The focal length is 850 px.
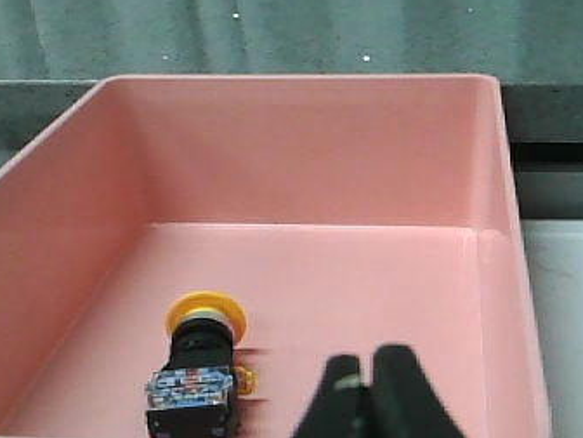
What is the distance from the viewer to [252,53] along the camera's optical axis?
23.57 inches

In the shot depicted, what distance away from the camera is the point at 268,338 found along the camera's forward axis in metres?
0.441

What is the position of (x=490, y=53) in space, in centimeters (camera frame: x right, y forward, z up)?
(13.3, 55.5, 11.1)

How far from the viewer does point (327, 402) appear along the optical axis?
0.098m

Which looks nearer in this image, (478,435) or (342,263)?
(478,435)

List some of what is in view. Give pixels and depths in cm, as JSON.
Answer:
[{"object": "button", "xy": [200, 364], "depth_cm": 38.5}]

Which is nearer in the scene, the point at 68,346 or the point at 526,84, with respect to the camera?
the point at 68,346

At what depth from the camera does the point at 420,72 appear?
531mm

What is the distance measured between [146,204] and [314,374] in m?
0.200

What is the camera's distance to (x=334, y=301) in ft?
1.526

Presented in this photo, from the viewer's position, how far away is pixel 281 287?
19.02 inches

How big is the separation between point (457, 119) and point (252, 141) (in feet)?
0.414

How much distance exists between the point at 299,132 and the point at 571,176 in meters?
0.174

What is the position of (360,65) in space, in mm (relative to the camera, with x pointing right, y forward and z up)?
(45, 553, 101)

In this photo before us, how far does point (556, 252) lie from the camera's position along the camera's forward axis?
50.3cm

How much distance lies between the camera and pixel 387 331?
17.15 inches

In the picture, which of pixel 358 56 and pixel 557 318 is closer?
pixel 557 318

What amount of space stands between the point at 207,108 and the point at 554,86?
20.9cm
